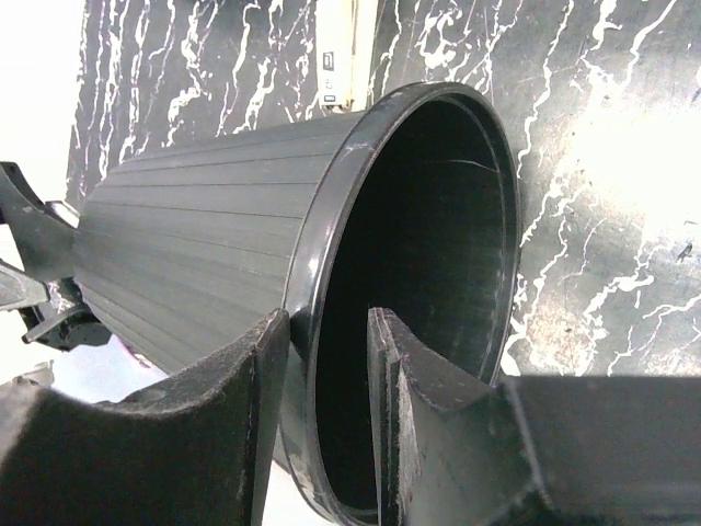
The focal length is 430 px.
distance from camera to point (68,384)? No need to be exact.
76 cm
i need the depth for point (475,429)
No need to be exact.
4 cm
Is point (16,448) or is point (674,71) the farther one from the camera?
Point (674,71)
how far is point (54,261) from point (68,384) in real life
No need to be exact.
53 cm
